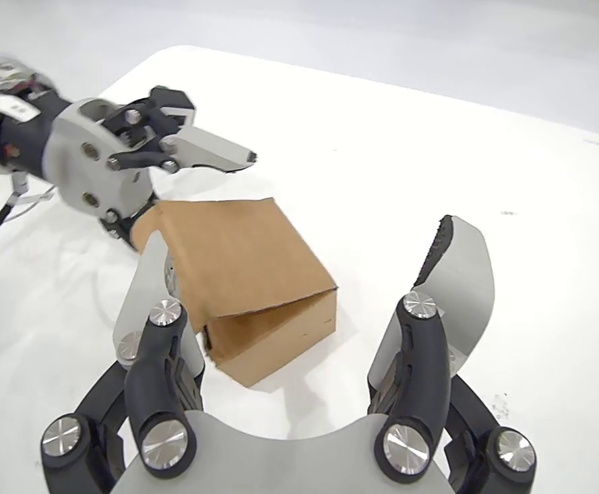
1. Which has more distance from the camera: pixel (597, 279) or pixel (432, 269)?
Pixel (597, 279).
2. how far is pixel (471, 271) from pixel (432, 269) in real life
10 millimetres.
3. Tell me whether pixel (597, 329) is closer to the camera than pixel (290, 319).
No.
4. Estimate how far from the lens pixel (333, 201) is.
319 millimetres.
